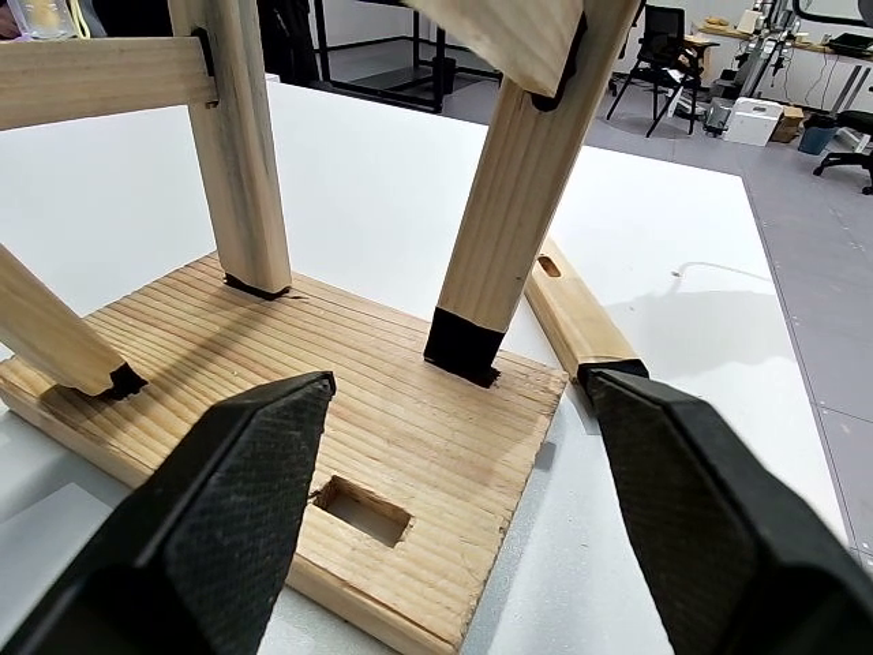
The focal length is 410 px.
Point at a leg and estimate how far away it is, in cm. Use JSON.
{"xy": [41, 328], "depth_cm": 14.4}
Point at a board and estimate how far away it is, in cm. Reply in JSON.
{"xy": [426, 456], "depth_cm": 17.8}
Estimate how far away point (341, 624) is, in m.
0.148
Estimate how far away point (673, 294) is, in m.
0.334
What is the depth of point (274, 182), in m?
0.211
